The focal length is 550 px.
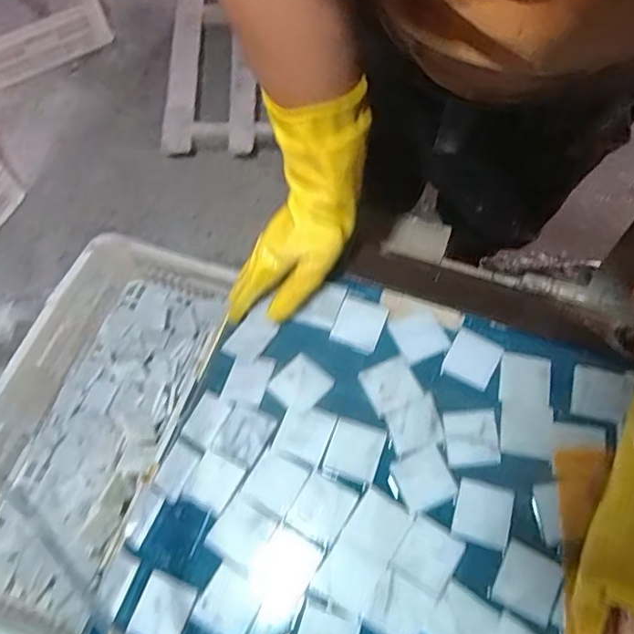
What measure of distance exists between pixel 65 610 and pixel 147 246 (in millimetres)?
549

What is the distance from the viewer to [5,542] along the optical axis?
0.89 m

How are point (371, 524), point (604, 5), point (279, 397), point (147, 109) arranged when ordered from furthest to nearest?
point (147, 109)
point (279, 397)
point (371, 524)
point (604, 5)

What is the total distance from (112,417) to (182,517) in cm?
42.5

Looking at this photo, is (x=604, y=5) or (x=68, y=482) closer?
(x=604, y=5)

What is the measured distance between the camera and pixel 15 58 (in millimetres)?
1598

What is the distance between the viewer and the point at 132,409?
0.89 metres

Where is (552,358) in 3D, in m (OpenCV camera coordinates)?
(0.230, 0.040, 0.525)

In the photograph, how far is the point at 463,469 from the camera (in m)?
0.49

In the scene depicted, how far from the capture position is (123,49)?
1675mm

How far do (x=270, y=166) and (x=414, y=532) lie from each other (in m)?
1.19

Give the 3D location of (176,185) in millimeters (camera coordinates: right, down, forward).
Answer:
(-357, -337, 1459)

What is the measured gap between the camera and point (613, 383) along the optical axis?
51.1 cm

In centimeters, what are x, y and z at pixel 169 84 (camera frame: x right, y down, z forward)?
(-39.6, -62.8, 153.9)

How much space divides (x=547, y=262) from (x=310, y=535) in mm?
1053

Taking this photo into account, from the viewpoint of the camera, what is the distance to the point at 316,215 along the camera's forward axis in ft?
1.71

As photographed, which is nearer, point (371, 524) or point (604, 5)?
point (604, 5)

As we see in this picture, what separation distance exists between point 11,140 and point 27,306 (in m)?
0.56

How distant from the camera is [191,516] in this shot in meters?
0.51

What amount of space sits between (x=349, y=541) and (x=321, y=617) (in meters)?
0.06

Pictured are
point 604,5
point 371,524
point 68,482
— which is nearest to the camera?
point 604,5

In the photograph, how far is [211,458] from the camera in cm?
52.4
